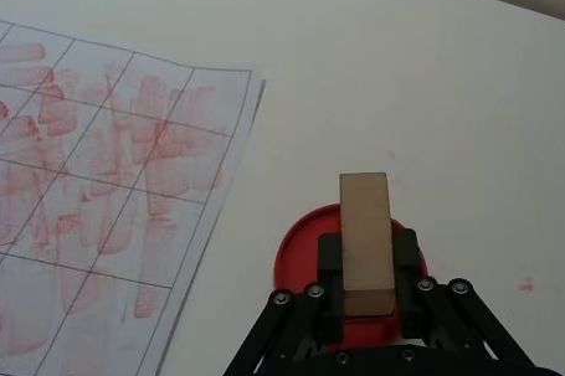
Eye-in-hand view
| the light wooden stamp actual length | 5.0 cm |
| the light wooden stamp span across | 1.7 cm |
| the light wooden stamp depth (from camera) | 16.8 cm |
